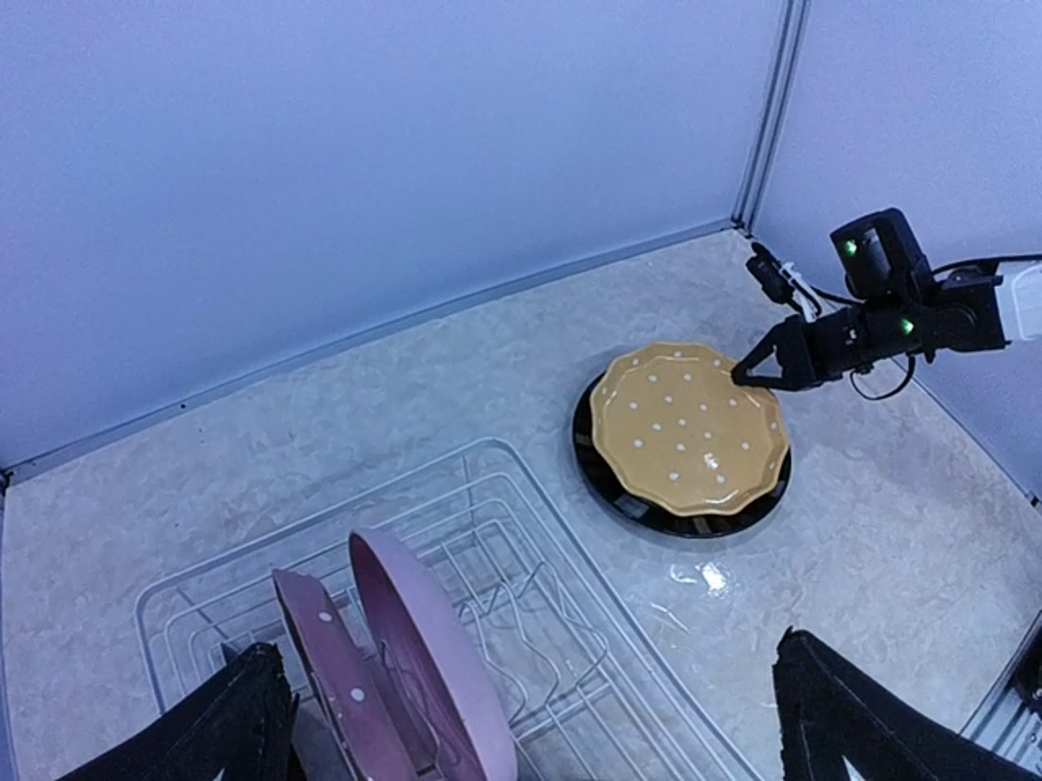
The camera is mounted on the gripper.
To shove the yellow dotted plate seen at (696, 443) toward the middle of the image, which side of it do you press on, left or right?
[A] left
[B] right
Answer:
[B] right
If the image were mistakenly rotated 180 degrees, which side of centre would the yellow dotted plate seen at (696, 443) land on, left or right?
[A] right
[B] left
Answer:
[B] left
